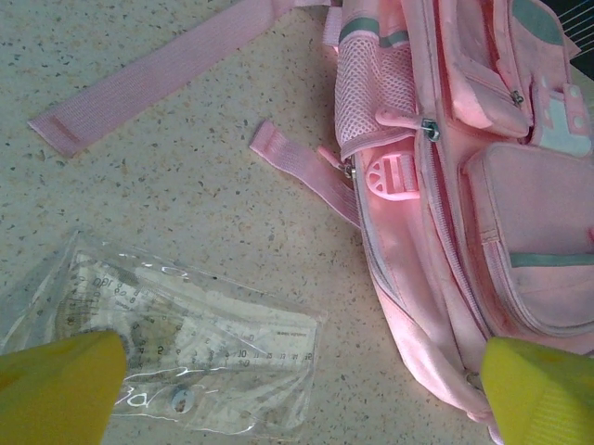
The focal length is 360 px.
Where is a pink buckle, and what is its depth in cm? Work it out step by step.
Position in the image: (391, 176)
Opposite edges: (365, 179), (415, 174)
Span in pixels = √((415 - 365)² + (179 - 174)²) = 50 px
Real span ≈ 3.4 cm
Distance = focal length · real span / span in pixels = 360 · 3.4 / 50 = 24.5 cm
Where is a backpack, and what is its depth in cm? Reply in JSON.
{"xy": [462, 173], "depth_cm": 26.8}
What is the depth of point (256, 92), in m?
0.265
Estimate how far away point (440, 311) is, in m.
0.254
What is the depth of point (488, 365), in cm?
9.1
